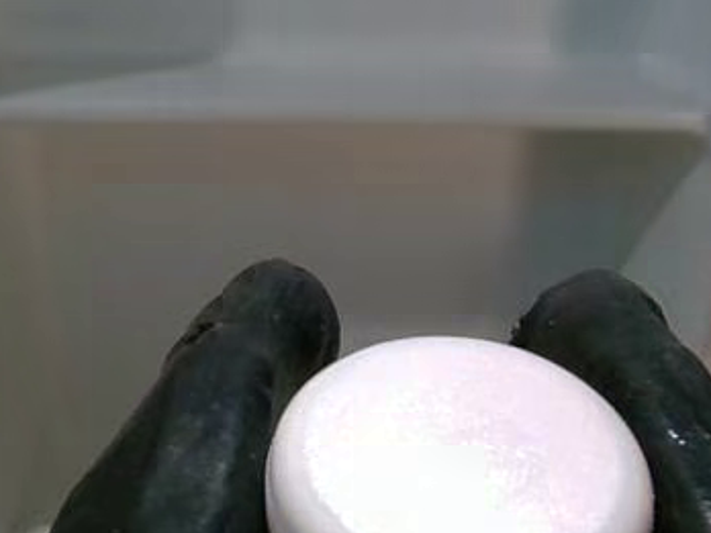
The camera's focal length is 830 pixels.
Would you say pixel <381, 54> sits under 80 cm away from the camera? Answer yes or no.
Yes
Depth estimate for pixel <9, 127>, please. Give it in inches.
13.7 in
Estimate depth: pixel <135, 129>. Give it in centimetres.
37.3 cm
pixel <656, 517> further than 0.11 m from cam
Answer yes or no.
No
